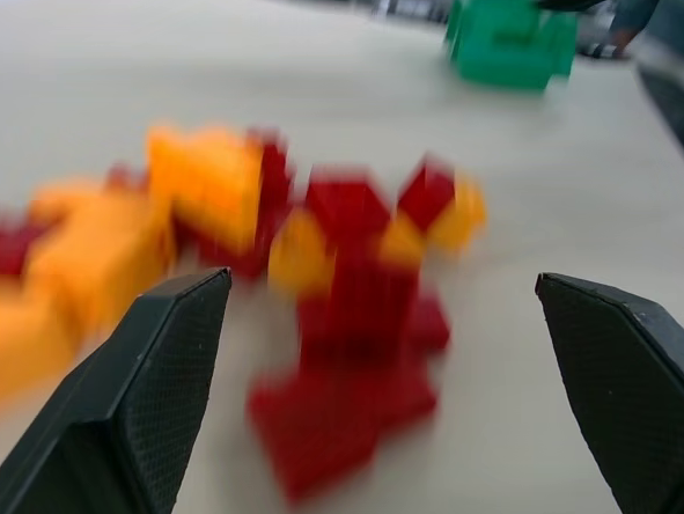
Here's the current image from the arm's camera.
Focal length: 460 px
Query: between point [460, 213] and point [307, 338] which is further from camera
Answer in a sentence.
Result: As for point [460, 213] and point [307, 338], the farther away is point [460, 213].
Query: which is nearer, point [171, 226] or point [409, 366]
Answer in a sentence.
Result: For point [171, 226] versus point [409, 366], closer to the camera is point [409, 366].
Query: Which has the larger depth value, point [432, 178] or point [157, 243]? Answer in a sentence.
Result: When point [432, 178] and point [157, 243] are compared by camera distance, the farther is point [432, 178].
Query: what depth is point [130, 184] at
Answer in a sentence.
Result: In camera coordinates, point [130, 184] has a depth of 195 millimeters.
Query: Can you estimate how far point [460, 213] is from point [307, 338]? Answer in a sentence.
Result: A straight line from point [307, 338] to point [460, 213] would be 99 millimeters long.
